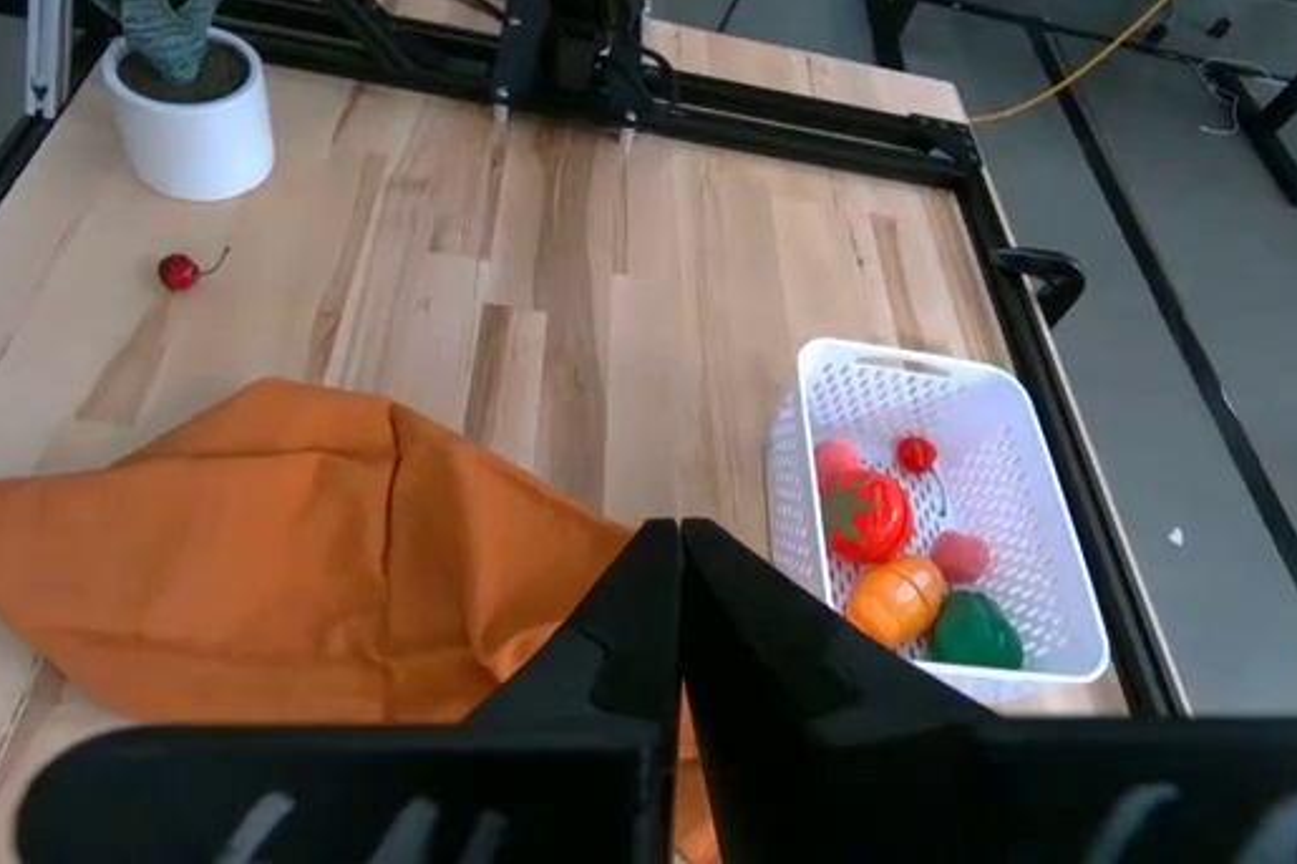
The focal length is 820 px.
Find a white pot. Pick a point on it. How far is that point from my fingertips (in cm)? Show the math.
Where the fingertips would meet: at (693, 551), depth ≈ 10.9 cm
White pot: at (200, 147), depth ≈ 52.1 cm
Forward = object depth - fingertip depth = 52.1 - 10.9 = 41.2 cm
Right of the fingertips ≈ -27.4 cm
Down from the fingertips ≈ -18.7 cm
Straight-line distance = sqrt(forward^2 + right^2 + down^2) = sqrt(41.2^2 + (-27.4)^2 + (-18.7)^2) = 52.9 cm
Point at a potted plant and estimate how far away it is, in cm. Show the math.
Location: (182, 71)
Edges: (106, 85), (257, 59)
Apparent size = sqrt((257 - 106)^2 + (85 - 59)^2) = 153 px
Physical size ≈ 9.2 cm
Depth = focal length * physical size / apparent size = 820 * 9.2 / 153 = 49.3 cm
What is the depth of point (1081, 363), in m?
1.958
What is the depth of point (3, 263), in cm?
49.4
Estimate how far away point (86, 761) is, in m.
0.036
